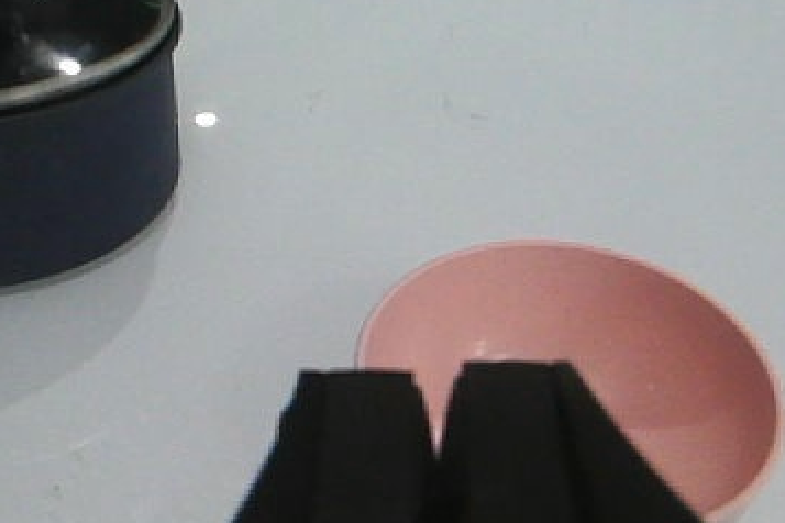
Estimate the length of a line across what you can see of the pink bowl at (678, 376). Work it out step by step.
Physical size ~ 13.1 cm
Edges: (382, 302), (780, 422)
Size in the image = sqrt((780 - 382)**2 + (422 - 302)**2) = 416 px
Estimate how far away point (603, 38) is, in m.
0.691
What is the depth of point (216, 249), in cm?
48.6
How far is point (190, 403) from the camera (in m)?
0.406
